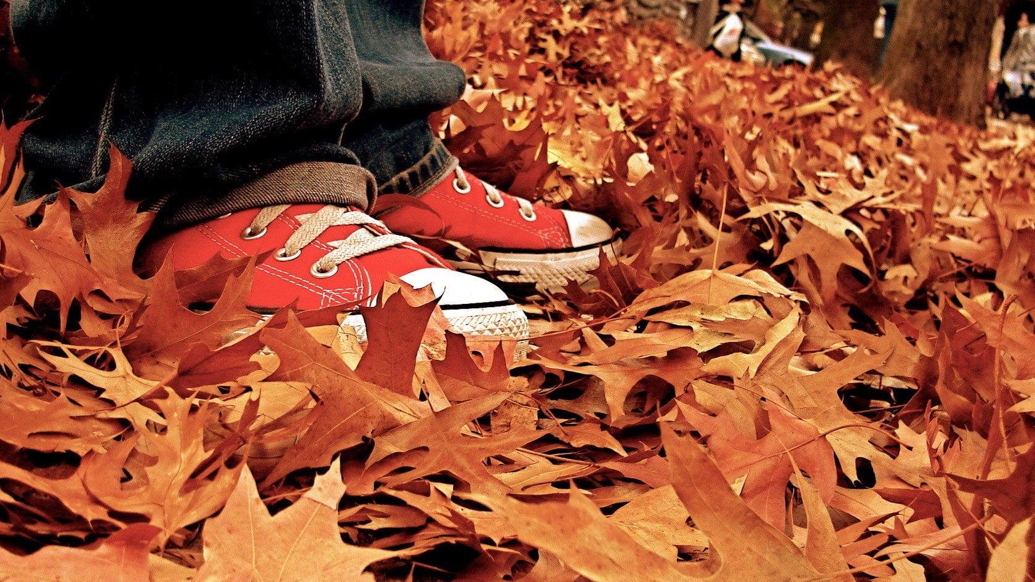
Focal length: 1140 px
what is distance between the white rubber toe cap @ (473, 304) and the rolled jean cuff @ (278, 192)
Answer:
approx 0.134 m
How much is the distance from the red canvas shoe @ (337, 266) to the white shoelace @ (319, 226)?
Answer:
0.030 m or so.
